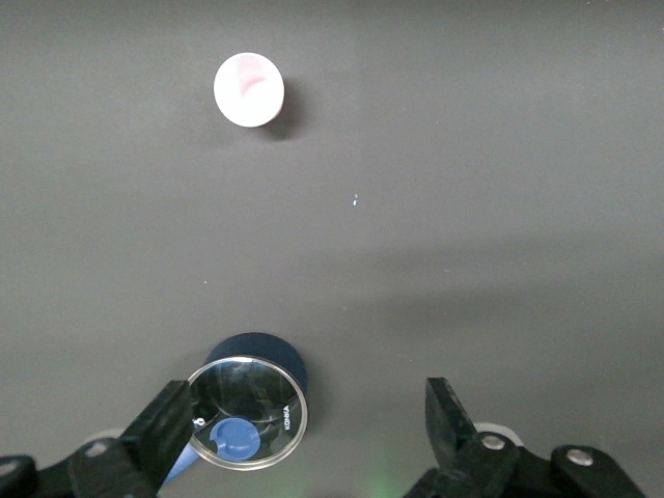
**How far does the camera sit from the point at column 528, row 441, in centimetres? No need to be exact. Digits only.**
65

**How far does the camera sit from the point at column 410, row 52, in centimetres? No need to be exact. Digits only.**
50

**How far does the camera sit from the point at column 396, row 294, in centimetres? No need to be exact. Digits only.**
58

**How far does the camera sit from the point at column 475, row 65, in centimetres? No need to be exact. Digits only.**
51

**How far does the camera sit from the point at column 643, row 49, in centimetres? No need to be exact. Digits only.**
51

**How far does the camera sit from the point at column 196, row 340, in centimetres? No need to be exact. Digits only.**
60

